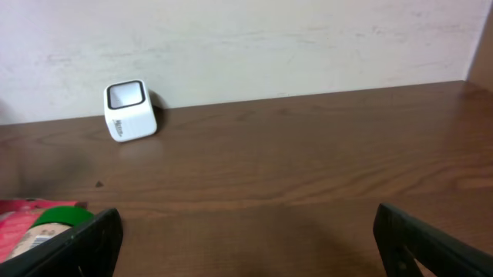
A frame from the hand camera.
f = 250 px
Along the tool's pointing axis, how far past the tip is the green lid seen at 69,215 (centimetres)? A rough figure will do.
12
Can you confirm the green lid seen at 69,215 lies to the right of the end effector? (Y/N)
N
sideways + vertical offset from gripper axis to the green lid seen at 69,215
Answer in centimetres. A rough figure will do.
18 to the left; 10 down
